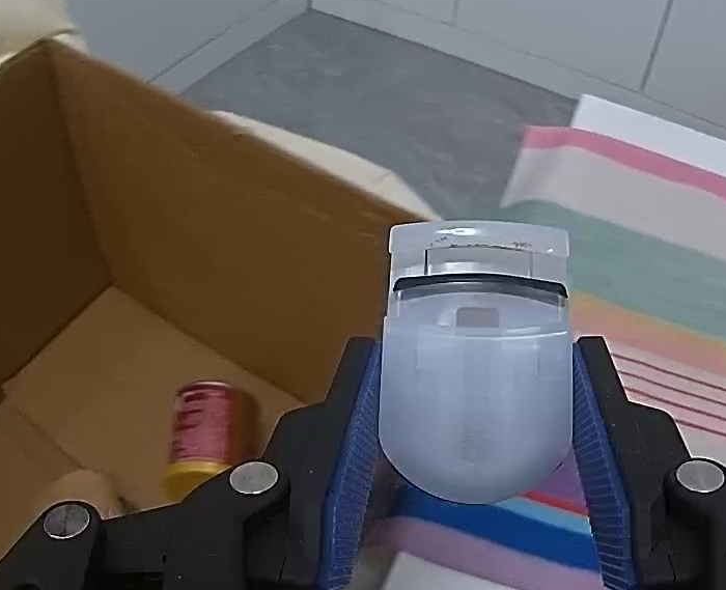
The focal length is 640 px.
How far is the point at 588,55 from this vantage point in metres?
1.263

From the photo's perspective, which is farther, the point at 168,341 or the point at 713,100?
the point at 713,100

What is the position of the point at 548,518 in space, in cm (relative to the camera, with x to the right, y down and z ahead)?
(10.2, 13.3, 34.4)

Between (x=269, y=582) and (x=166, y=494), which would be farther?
(x=166, y=494)

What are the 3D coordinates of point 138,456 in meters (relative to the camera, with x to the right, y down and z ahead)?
(-0.151, 0.110, 0.399)

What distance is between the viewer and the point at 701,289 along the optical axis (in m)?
0.446

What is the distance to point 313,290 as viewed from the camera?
1.096 feet

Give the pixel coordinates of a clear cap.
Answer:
(474,377)

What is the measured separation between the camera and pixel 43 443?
398mm

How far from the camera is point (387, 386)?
4.94 inches

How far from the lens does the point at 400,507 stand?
357 millimetres

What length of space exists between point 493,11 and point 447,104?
0.805 feet

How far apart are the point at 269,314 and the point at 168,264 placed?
84 mm

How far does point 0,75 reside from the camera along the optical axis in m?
0.299

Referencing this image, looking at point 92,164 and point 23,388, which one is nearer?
point 92,164

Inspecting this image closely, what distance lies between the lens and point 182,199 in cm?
34.7

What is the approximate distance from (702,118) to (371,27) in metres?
0.858

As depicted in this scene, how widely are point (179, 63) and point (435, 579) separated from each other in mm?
1254
